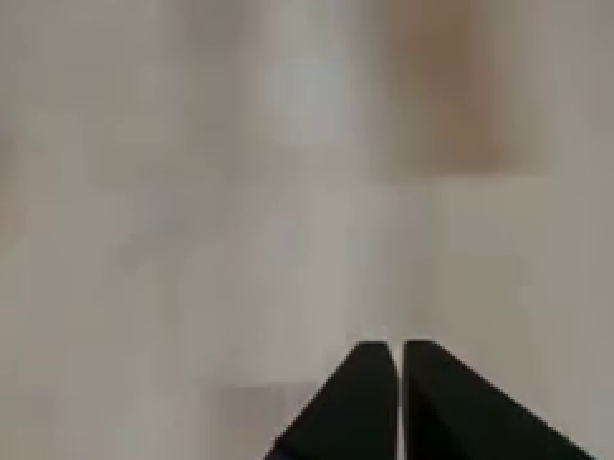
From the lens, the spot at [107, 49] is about 236 millimetres away.
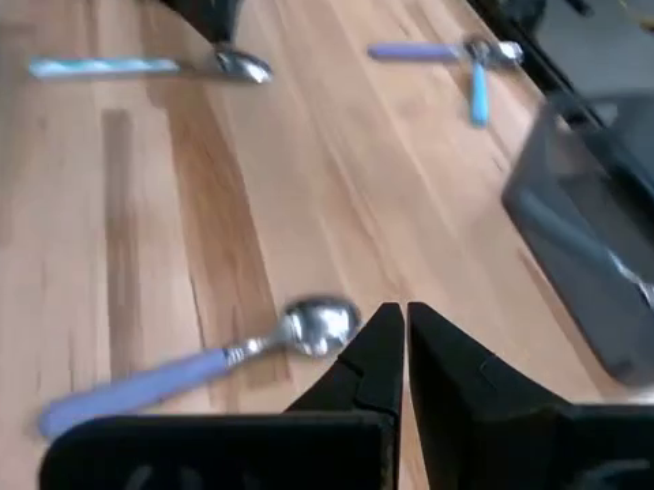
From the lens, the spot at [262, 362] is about 246 millimetres away.
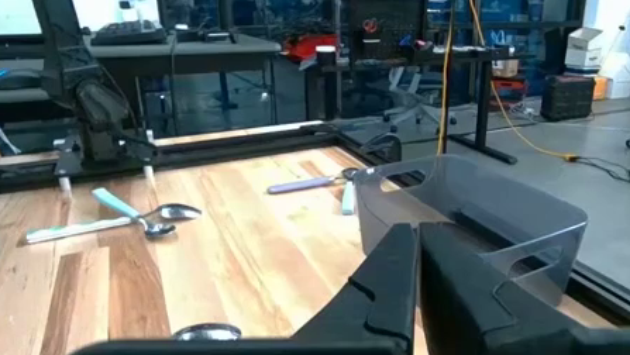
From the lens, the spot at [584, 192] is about 2631 millimetres away.
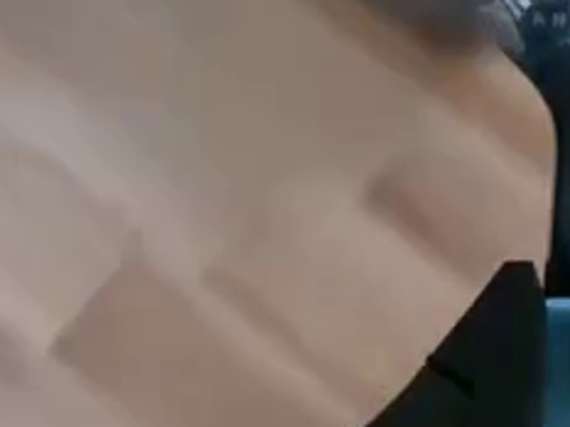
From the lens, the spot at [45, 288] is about 273 millimetres away.
